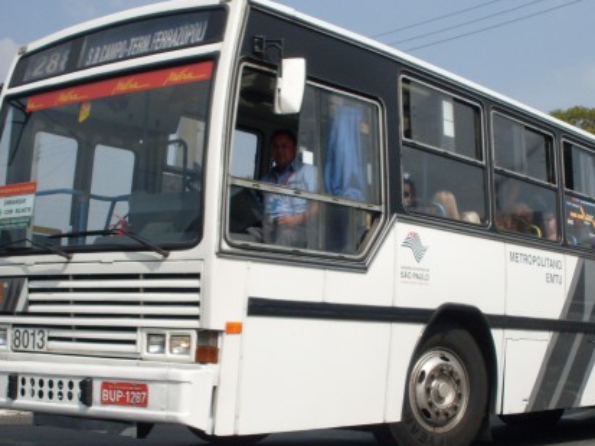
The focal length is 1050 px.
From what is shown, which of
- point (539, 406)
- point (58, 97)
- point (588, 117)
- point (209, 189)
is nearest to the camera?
point (209, 189)

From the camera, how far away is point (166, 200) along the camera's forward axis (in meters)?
6.82

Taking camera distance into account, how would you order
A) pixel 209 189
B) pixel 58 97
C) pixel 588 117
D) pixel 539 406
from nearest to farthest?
1. pixel 209 189
2. pixel 58 97
3. pixel 539 406
4. pixel 588 117

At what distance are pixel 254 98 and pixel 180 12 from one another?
85 centimetres

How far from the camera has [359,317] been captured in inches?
289

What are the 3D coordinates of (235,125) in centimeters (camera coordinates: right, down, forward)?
(-39, -62, 671)

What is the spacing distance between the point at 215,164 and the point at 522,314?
3.86 m

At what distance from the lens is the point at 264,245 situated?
671cm

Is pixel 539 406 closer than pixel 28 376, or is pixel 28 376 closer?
pixel 28 376

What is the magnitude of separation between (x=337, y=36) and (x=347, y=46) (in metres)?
0.12

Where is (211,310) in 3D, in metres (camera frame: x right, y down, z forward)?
(-0.52, 0.52, 6.32)

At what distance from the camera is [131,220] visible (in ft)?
22.8

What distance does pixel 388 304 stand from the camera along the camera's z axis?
7.60m

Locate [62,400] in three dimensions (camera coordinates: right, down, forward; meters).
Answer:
(-1.52, 1.16, 6.87)

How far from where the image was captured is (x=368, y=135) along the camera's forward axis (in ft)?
25.3

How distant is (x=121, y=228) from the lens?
273 inches

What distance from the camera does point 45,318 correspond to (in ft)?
23.6

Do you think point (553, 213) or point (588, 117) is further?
point (588, 117)

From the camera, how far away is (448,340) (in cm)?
831

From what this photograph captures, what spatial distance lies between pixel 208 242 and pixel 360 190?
5.19 feet

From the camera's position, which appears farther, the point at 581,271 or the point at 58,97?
the point at 581,271

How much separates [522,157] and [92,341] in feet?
15.1

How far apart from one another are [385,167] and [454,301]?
130 cm
